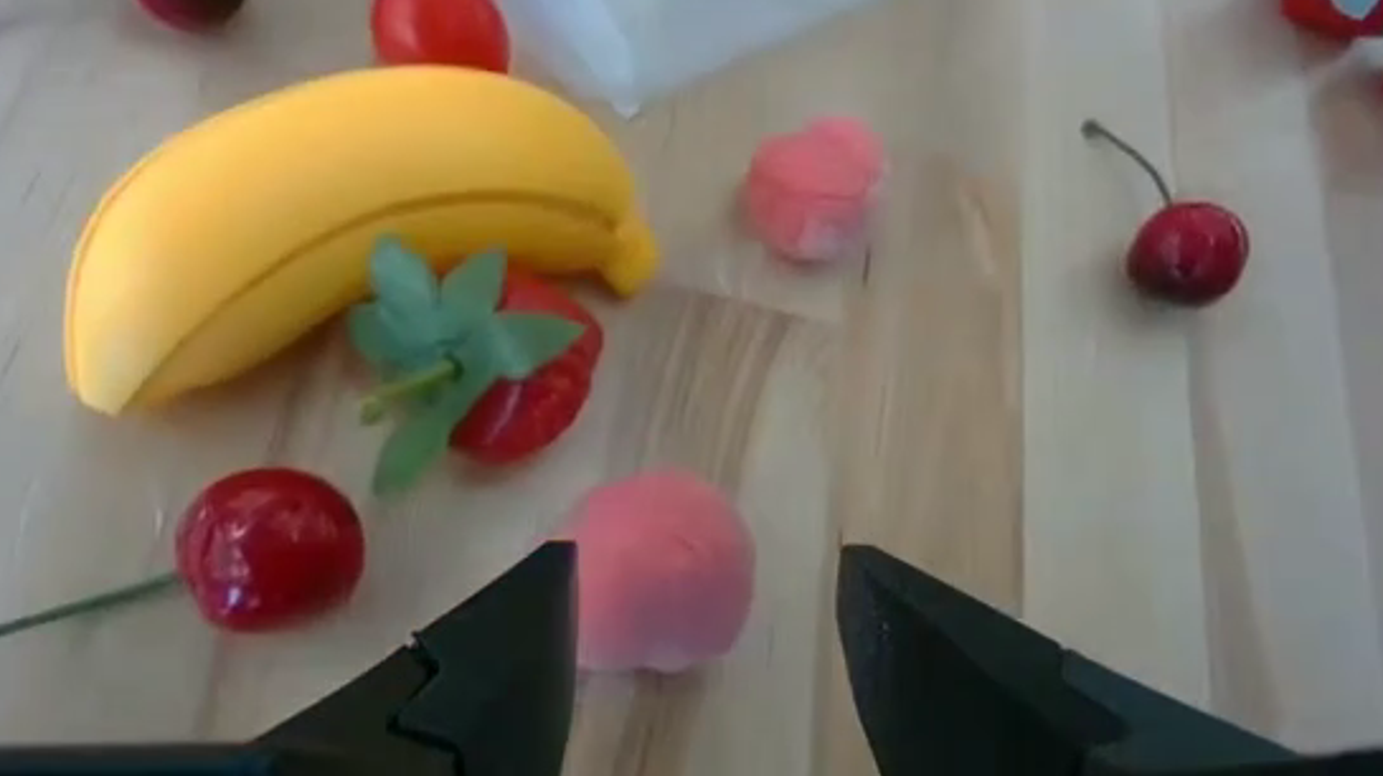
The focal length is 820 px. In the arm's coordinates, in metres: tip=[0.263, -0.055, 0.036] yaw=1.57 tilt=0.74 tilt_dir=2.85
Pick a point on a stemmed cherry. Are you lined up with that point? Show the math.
Stemmed cherry: at (272, 546)
Going straight down, the gripper lands at: (660, 603)
Error right in the picture: about -0.059 m
Error up in the picture: about 0.004 m
Picture right, in the arm's axes = (cos(yaw), sin(yaw)) = (cos(1.57), sin(1.57)) = (0.001, 1.000)
Picture up, in the arm's axes = (-sin(yaw), cos(yaw)) = (-1.000, 0.001)
Move = error right * picture right + error up * picture up = -0.059 * (0.001, 1.000) + 0.004 * (-1.000, 0.001) = (-0.004, -0.059) m
New position = tip + move = (0.263, -0.055) + (-0.004, -0.059) = (0.259, -0.114) m
Distance to move = sqrt((-0.004)^2 + (-0.059)^2) = 0.059 m
Lined up (within 0.02 m)? 0.059 >= 0.02, so no
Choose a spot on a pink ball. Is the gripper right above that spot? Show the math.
Pink ball: at (661, 566)
Going straight down, the gripper lands at: (660, 603)
Error right in the picture: about 0.000 m
Error up in the picture: about 0.005 m
Picture right, in the arm's axes = (cos(yaw), sin(yaw)) = (cos(1.57), sin(1.57)) = (0.001, 1.000)
Picture up, in the arm's axes = (-sin(yaw), cos(yaw)) = (-1.000, 0.001)
Move = error right * picture right + error up * picture up = 0.000 * (0.001, 1.000) + 0.005 * (-1.000, 0.001) = (-0.005, 0.000) m
New position = tip + move = (0.263, -0.055) + (-0.005, 0.000) = (0.258, -0.055) m
Distance to move = sqrt((-0.005)^2 + 0.000^2) = 0.005 m
Lined up (within 0.02 m)? 0.005 < 0.02, so yes
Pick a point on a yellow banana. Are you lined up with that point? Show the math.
Yellow banana: at (326, 186)
Going straight down, the gripper lands at: (660, 603)
Error right in the picture: about -0.057 m
Error up in the picture: about 0.055 m
Picture right, in the arm's axes = (cos(yaw), sin(yaw)) = (cos(1.57), sin(1.57)) = (0.001, 1.000)
Picture up, in the arm's axes = (-sin(yaw), cos(yaw)) = (-1.000, 0.001)
Move = error right * picture right + error up * picture up = -0.057 * (0.001, 1.000) + 0.055 * (-1.000, 0.001) = (-0.055, -0.057) m
New position = tip + move = (0.263, -0.055) + (-0.055, -0.057) = (0.208, -0.112) m
Distance to move = sqrt((-0.055)^2 + (-0.057)^2) = 0.079 m
Lined up (within 0.02 m)? 0.079 >= 0.02, so no
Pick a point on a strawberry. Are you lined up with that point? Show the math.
Strawberry: at (503, 374)
Going straight down, the gripper lands at: (660, 603)
Error right in the picture: about -0.029 m
Error up in the picture: about 0.029 m
Picture right, in the arm's axes = (cos(yaw), sin(yaw)) = (cos(1.57), sin(1.57)) = (0.001, 1.000)
Picture up, in the arm's axes = (-sin(yaw), cos(yaw)) = (-1.000, 0.001)
Move = error right * picture right + error up * picture up = -0.029 * (0.001, 1.000) + 0.029 * (-1.000, 0.001) = (-0.029, -0.029) m
New position = tip + move = (0.263, -0.055) + (-0.029, -0.029) = (0.234, -0.084) m
Distance to move = sqrt((-0.029)^2 + (-0.029)^2) = 0.041 m
Lined up (within 0.02 m)? 0.041 >= 0.02, so no
